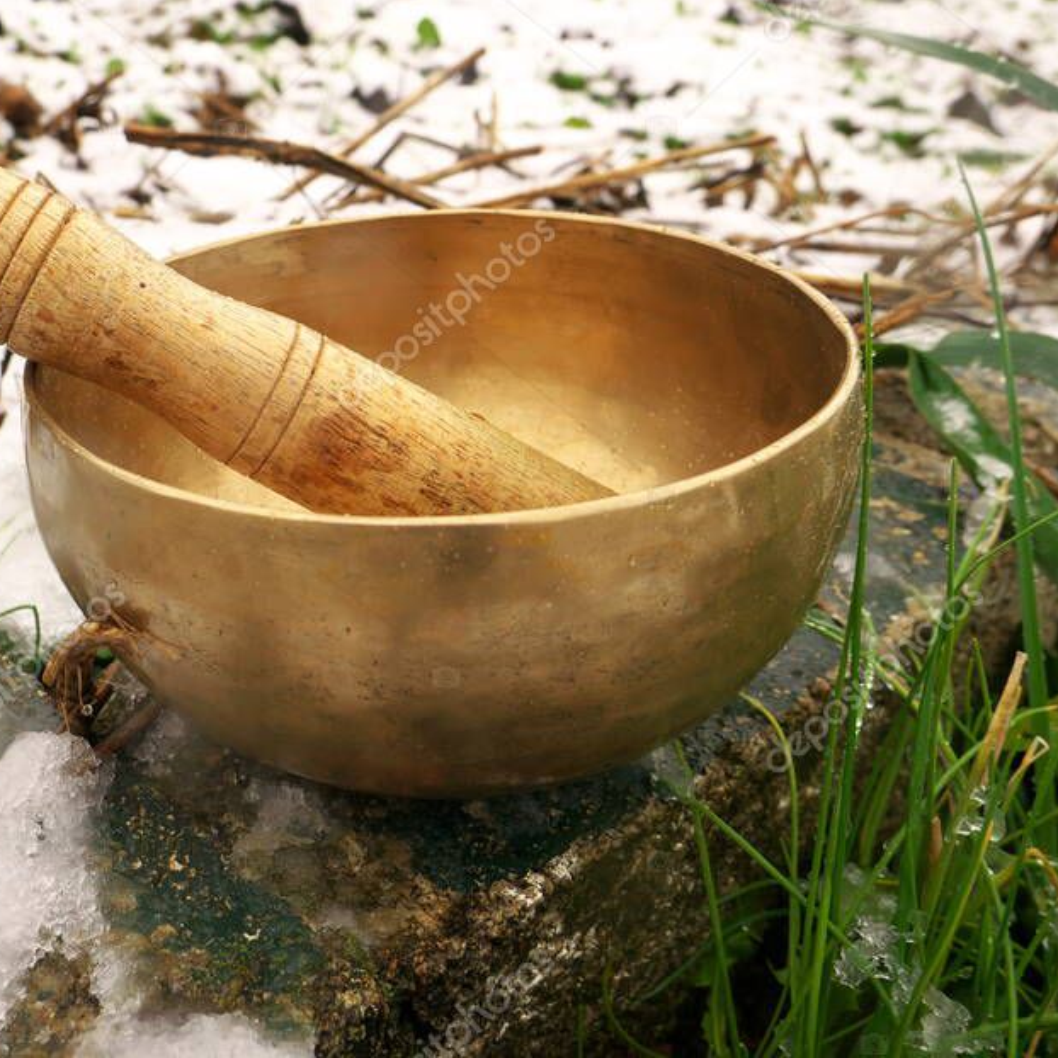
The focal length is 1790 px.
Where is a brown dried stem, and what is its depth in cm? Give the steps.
Pixel: (278, 155)
Edge pixels: (125, 128), (443, 204)
Apparent size = √((443 - 125)² + (204 - 128)²) = 327 px
Physical size ≈ 8.9 cm
Depth = focal length × physical size / apparent size = 1790 × 8.9 / 327 = 48.7 cm
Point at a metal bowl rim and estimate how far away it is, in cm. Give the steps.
Pixel: (502, 516)
Edge pixels: (29, 419), (858, 363)
Apparent size = √((858 - 29)² + (419 - 363)²) = 831 px
Physical size ≈ 12.9 cm
Depth = focal length × physical size / apparent size = 1790 × 12.9 / 831 = 27.8 cm
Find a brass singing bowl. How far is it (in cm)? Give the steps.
Pixel: (478, 587)
Edge pixels: (75, 594), (854, 414)
Apparent size = √((854 - 75)² + (594 - 414)²) = 800 px
Physical size ≈ 12.8 cm
Depth = focal length × physical size / apparent size = 1790 × 12.8 / 800 = 28.6 cm
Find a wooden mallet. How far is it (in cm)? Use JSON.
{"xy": [97, 301], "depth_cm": 31.3}
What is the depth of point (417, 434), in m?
0.321
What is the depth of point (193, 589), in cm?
27.8
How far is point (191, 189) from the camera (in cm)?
60.8
